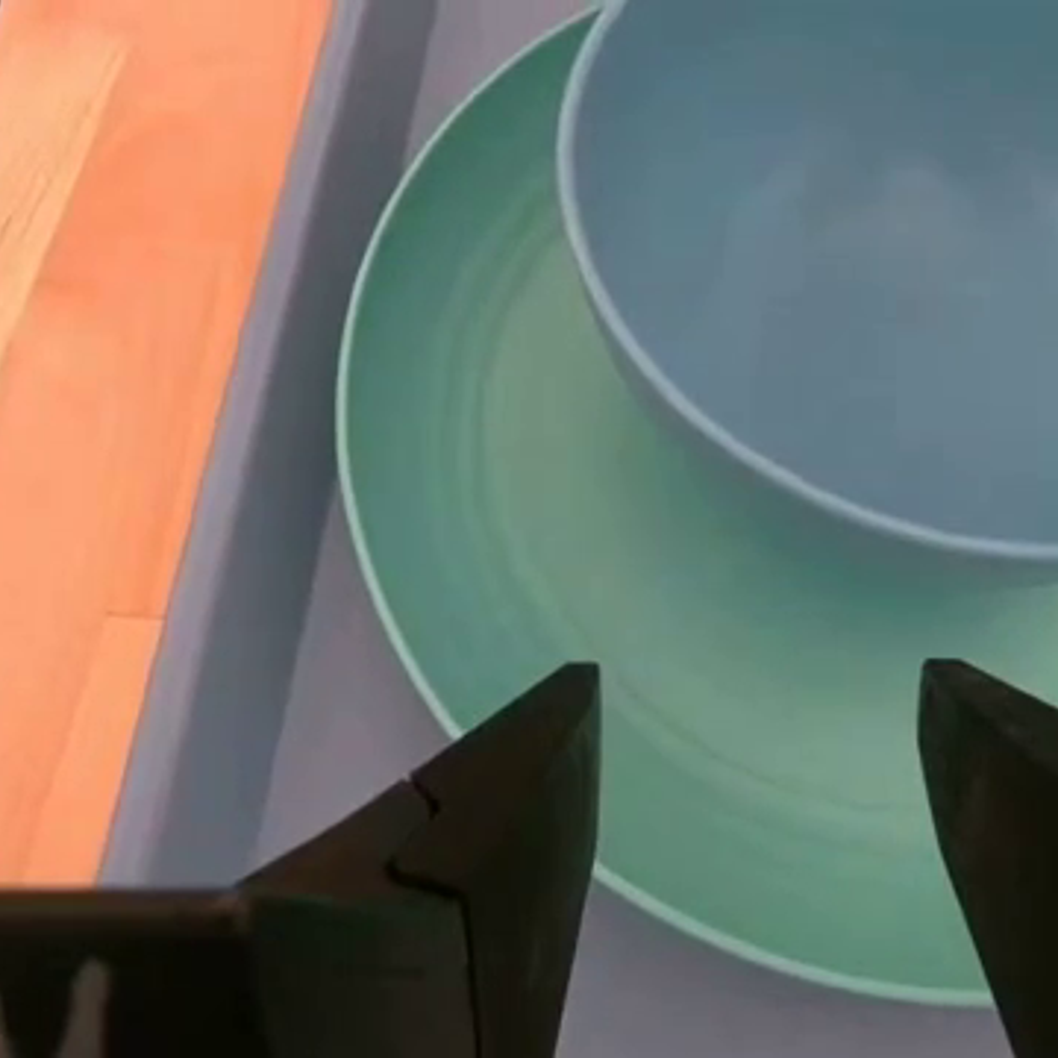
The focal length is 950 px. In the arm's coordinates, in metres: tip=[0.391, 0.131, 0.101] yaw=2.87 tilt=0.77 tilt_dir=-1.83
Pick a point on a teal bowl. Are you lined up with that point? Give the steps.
Teal bowl: at (1003, 239)
Spot straight below the gripper: (724, 801)
Gap right in the image ≈ 0.065 m
Gap up in the image ≈ 0.122 m
Image right, in the arm's axes = (cos(yaw), sin(yaw)) = (cos(2.87), sin(2.87)) = (-0.963, 0.268)
Image up, in the arm's axes = (-sin(yaw), cos(yaw)) = (-0.268, -0.963)
Move = gap right × image right + gap up × image up = 0.065 × (-0.963, 0.268) + 0.122 × (-0.268, -0.963) = (-0.095, -0.100) m
Target = tip + move = (0.391, 0.131) + (-0.095, -0.100) = (0.296, 0.031) m
Distance to move = √((-0.095)² + (-0.100)²) = 0.138 m
Lined up (within 0.02 m)? 0.138 ≥ 0.02, so no
